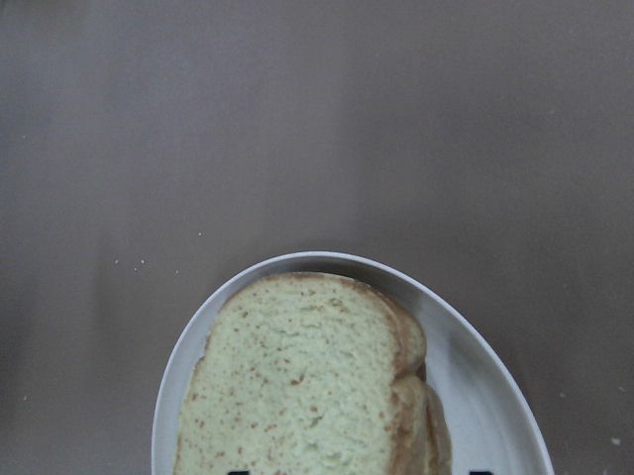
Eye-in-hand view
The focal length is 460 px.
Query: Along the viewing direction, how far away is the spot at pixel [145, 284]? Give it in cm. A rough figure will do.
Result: 31 centimeters
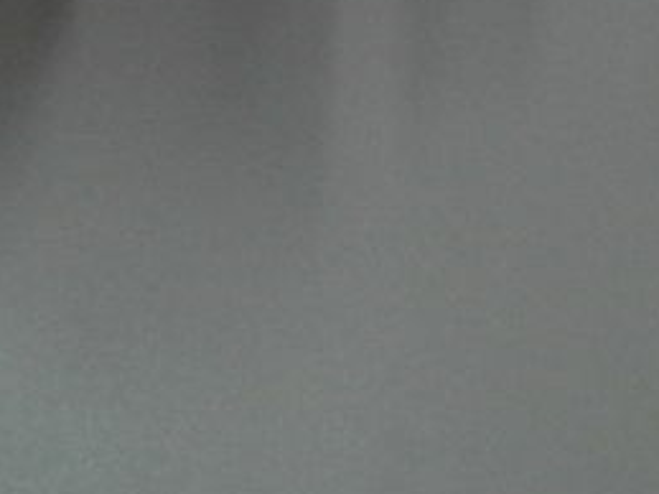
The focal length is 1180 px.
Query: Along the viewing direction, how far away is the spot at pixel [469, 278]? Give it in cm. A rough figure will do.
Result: 34 centimeters
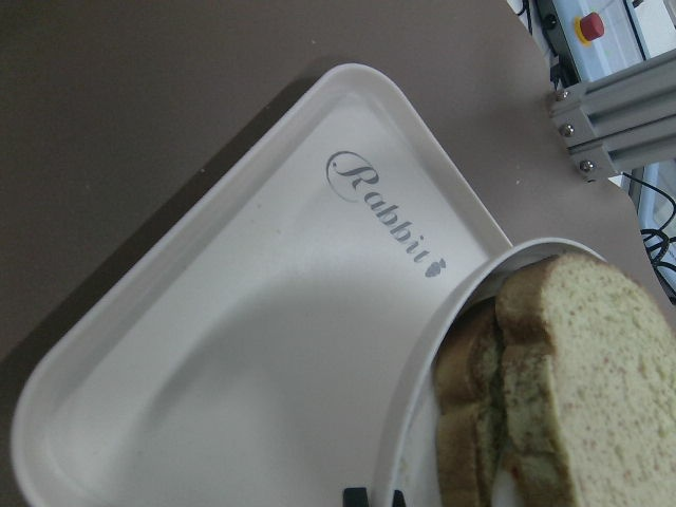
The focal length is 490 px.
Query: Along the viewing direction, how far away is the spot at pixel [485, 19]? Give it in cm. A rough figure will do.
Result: 33 centimeters
